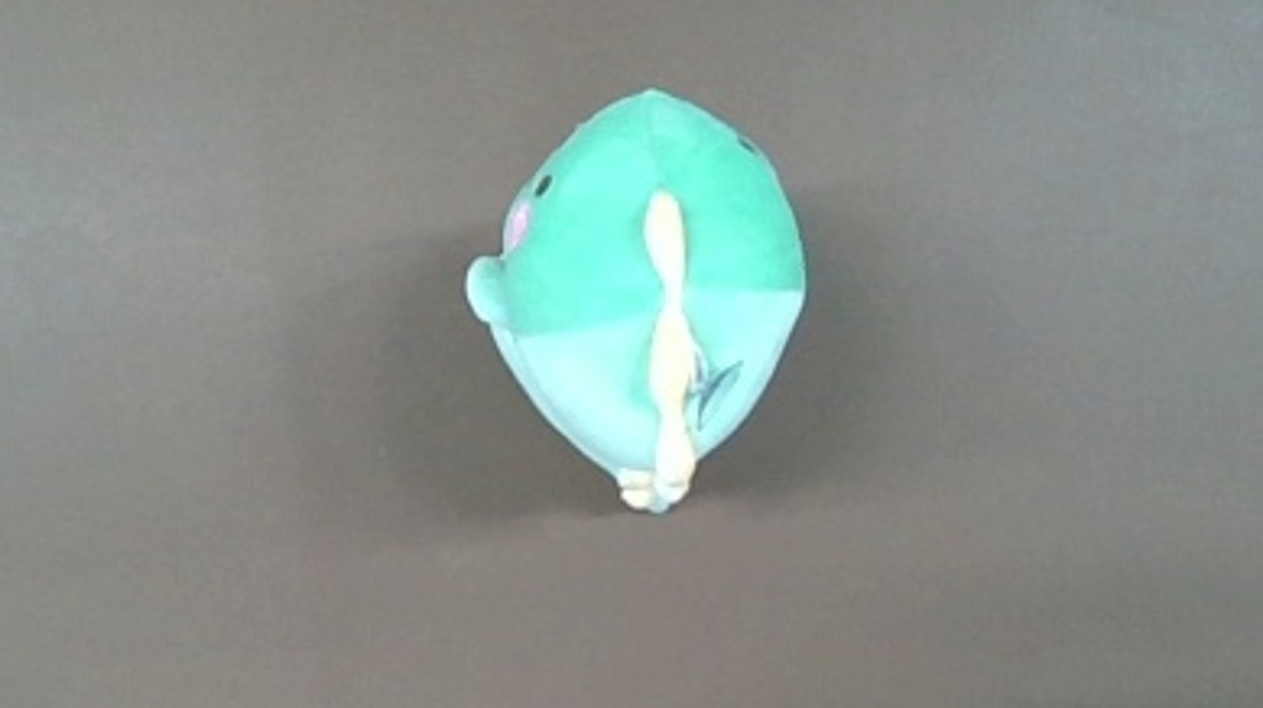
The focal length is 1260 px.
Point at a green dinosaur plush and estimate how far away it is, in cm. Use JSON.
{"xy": [641, 300], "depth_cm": 40.1}
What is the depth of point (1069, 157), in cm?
55.8
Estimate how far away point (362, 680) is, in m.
0.602
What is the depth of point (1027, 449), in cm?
57.3
